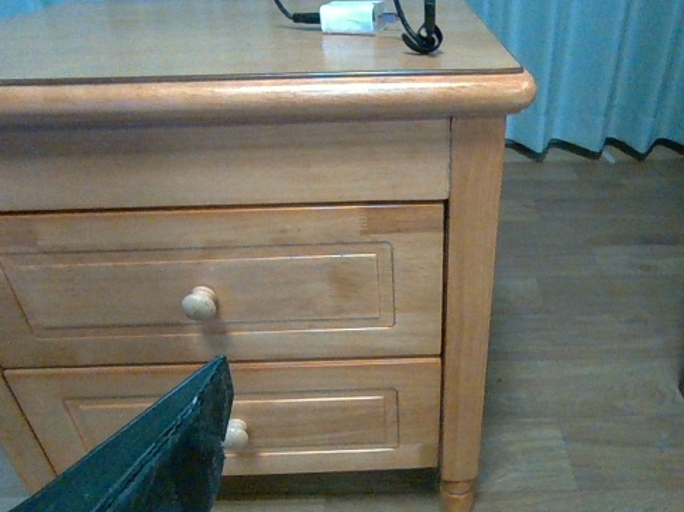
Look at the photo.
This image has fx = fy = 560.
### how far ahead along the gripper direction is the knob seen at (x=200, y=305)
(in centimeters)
25.8 cm

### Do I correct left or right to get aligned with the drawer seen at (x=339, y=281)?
left

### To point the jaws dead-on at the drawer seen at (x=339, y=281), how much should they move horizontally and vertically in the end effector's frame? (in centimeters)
6.0 cm left, 16.9 cm down

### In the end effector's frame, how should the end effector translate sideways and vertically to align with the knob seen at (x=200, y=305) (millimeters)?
160 mm left, 175 mm down

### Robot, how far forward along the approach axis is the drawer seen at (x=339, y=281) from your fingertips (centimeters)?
28.1 cm

